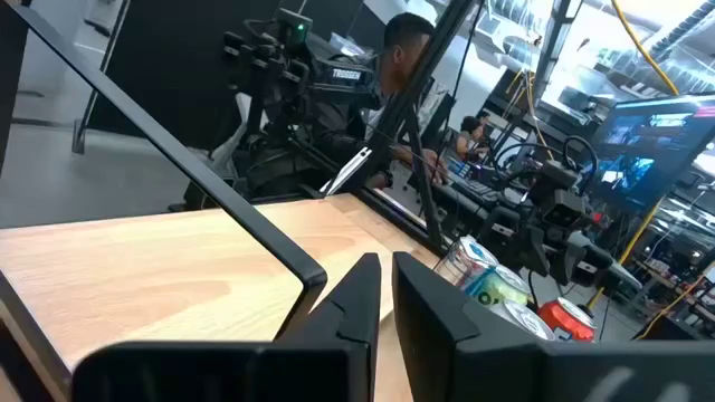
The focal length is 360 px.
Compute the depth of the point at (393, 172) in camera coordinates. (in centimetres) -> 85.3
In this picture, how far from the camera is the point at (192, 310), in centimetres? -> 26.5
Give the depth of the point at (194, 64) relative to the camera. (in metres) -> 2.005
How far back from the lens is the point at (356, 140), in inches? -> 33.1
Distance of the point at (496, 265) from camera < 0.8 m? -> Yes
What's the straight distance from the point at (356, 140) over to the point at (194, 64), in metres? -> 1.596
